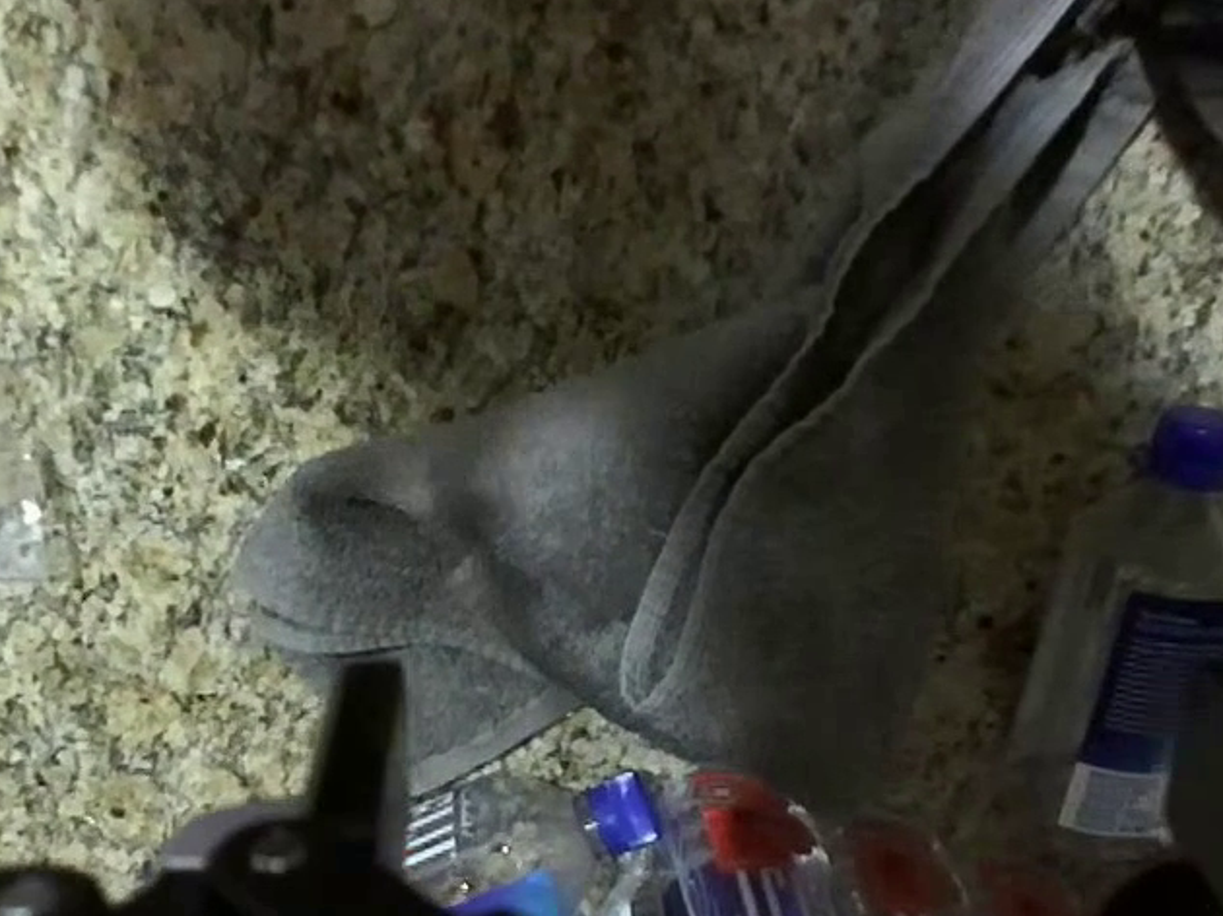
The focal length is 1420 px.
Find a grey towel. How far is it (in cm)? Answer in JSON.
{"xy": [643, 546], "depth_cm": 47.2}
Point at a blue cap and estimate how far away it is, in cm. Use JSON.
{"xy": [1194, 449], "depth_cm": 50.3}
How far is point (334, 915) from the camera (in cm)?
10.9
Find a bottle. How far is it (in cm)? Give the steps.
Location: (1159, 575)
Opposite edges: (1071, 851), (1215, 410)
Size in pixels = sqrt((1215 - 1071)**2 + (851 - 410)**2) = 464 px
Actual size ~ 17.9 cm
Distance = focal length * actual size / size in pixels = 1420 * 17.9 / 464 = 54.8 cm
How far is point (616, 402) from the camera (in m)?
0.47
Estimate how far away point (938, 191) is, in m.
0.44
